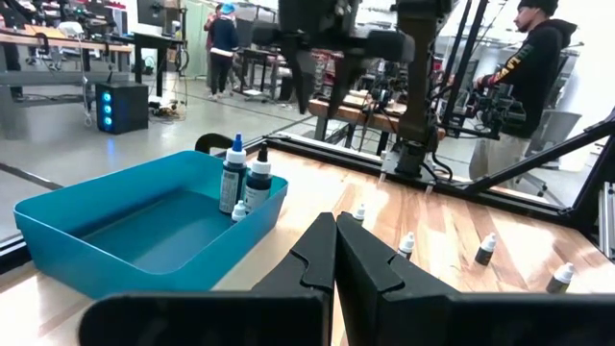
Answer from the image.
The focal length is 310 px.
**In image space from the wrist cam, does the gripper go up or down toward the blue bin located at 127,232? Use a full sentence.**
Per the wrist feed, pointing the jaws at the blue bin located at 127,232 needs a move down.

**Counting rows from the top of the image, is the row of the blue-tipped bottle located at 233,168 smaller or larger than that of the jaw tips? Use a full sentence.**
The row number is smaller for the blue-tipped bottle located at 233,168.

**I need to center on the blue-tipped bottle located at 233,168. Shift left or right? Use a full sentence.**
From the hand's current position, the blue-tipped bottle located at 233,168 is to the left.

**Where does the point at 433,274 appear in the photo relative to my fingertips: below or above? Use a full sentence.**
In the photo, the point at 433,274 is below the fingertips.

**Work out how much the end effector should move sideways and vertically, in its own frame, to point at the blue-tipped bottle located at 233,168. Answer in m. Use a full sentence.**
The alignment correction needed for the blue-tipped bottle located at 233,168 in the end effector's frame is 0.119 m left and 0.086 m down.

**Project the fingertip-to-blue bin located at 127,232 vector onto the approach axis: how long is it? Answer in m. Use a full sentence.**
Looking down the gripper's axis, the fingertips are behind the blue bin located at 127,232 by 0.239 m.

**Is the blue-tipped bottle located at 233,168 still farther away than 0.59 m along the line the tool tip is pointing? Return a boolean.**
False

